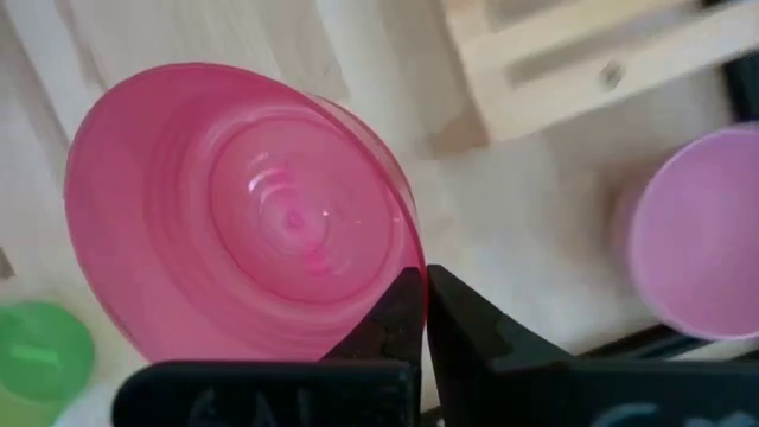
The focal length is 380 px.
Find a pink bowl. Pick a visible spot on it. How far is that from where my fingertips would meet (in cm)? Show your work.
Where the fingertips would meet: pixel (418, 280), depth ≈ 10.9 cm
Pink bowl: pixel (686, 215), depth ≈ 32.0 cm
Ahead = object depth - fingertip depth = 32.0 - 10.9 = 21.1 cm
Right of the fingertips ≈ 24.7 cm
Down from the fingertips ≈ -1.8 cm
Straight-line distance = √(ahead² + right² + down²) = √(21.1² + 24.7² + (-1.8)²) = 32.5 cm
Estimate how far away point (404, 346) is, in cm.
6.2
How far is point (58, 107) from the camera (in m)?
0.313
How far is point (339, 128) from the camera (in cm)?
12.7
